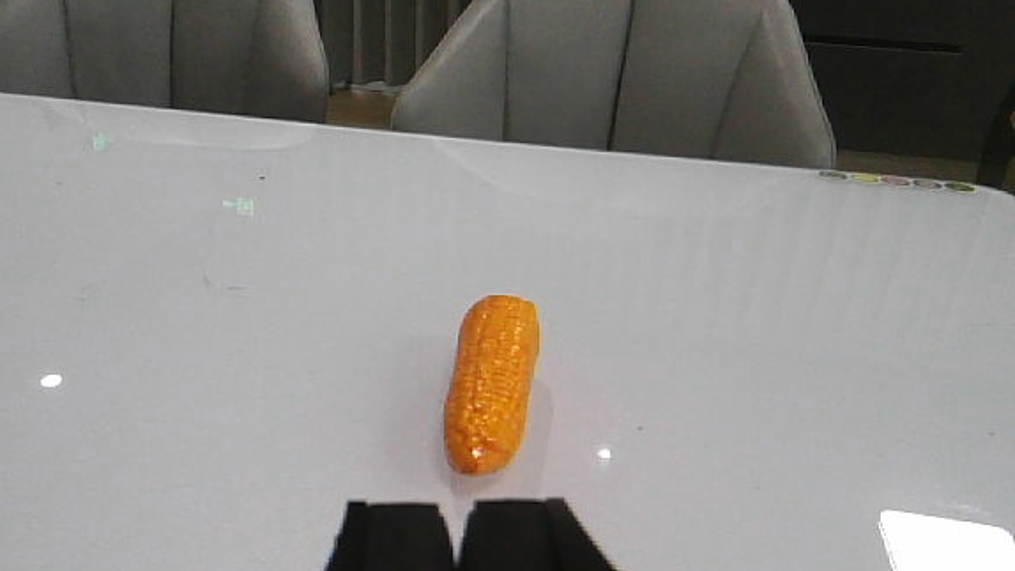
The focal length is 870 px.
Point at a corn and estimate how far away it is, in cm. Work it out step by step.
Pixel: (497, 342)
Edges: (452, 378), (529, 391)
Size in the image = √((529 - 452)² + (391 - 378)²) = 78 px
Real size ≈ 3.7 cm
Depth = focal length × real size / size in the image = 870 × 3.7 / 78 = 41.3 cm
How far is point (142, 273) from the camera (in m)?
0.581
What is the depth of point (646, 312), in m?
0.566
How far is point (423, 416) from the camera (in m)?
0.449
